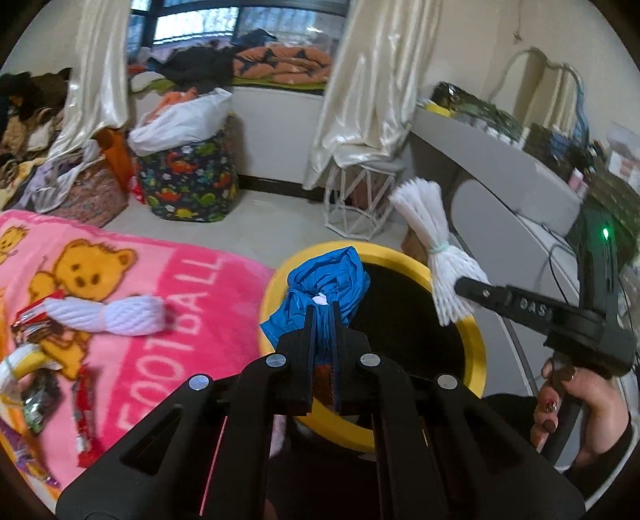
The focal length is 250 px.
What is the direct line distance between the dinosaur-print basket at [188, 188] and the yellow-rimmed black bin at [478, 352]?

1.150m.

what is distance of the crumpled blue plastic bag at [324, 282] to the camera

0.147m.

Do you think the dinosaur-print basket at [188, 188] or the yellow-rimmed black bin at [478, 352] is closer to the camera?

The yellow-rimmed black bin.

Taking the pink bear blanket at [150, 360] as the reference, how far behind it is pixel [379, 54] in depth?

0.627m.

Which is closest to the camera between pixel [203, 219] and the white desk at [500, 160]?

The white desk at [500, 160].

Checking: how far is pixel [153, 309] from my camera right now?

0.189m.

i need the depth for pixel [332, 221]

1.353m.

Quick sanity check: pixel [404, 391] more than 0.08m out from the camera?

No.

